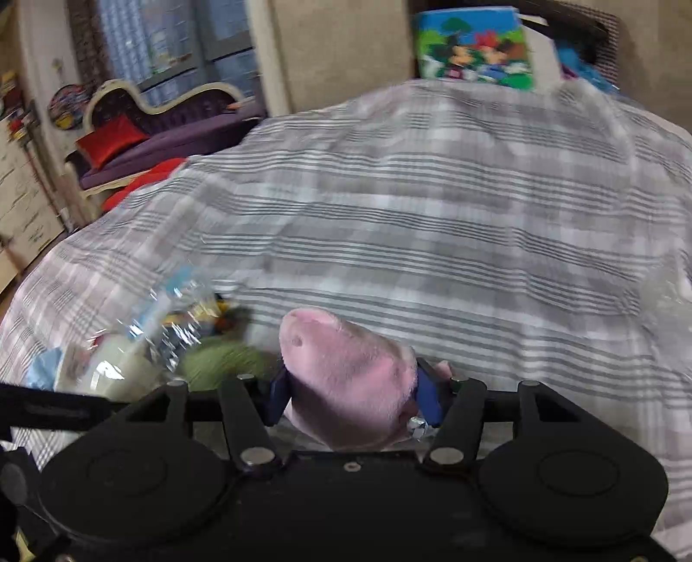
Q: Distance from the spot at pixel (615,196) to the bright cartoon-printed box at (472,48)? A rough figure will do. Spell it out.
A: Forty-five centimetres
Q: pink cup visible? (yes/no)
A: No
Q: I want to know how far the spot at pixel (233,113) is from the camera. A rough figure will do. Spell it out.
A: One hundred thirty-four centimetres
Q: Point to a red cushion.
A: (113,138)
